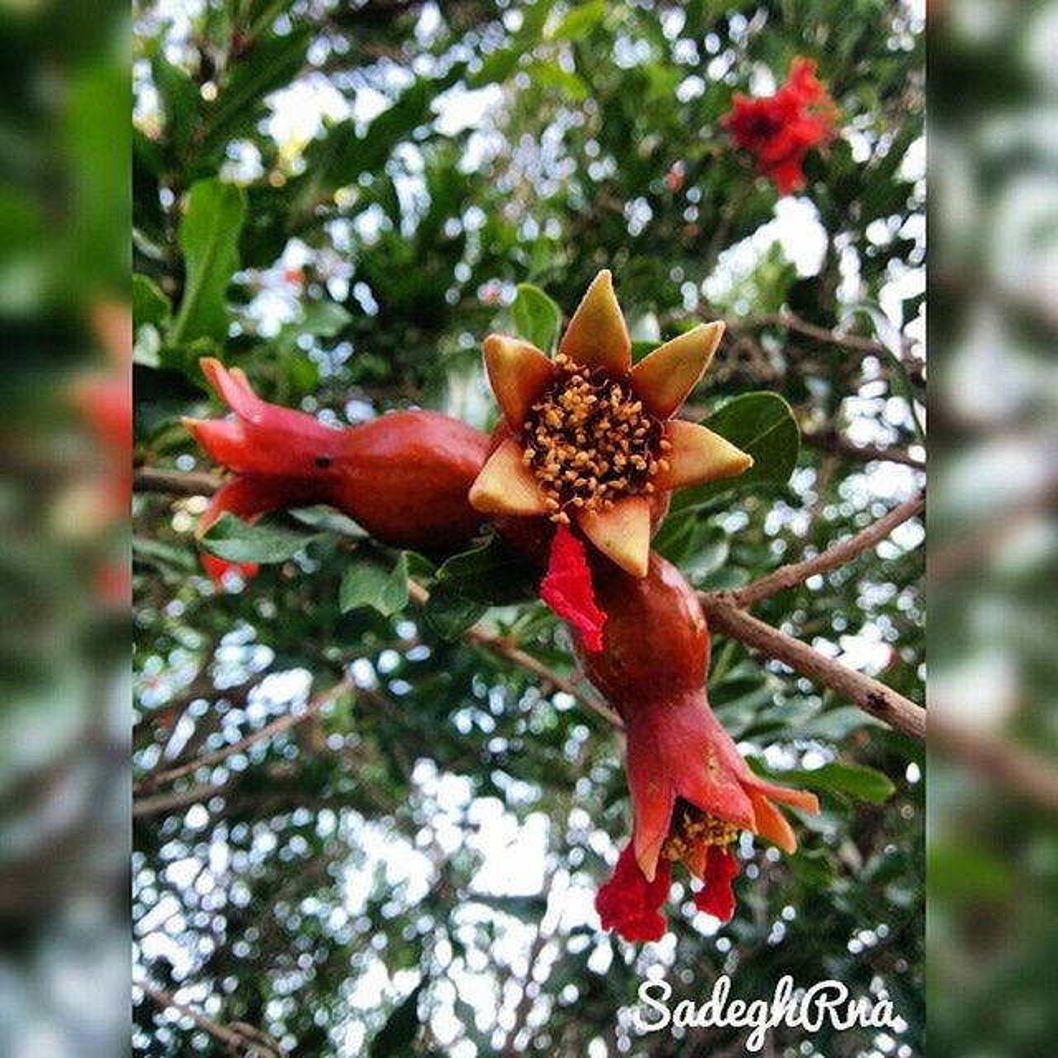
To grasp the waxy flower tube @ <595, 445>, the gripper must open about 3 cm.
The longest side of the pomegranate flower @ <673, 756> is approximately 5 cm.
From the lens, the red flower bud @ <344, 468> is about 25 cm away.
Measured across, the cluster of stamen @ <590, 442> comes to 2 cm.
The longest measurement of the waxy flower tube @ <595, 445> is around 5 cm.
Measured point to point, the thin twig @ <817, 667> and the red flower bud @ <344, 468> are 8 cm apart.
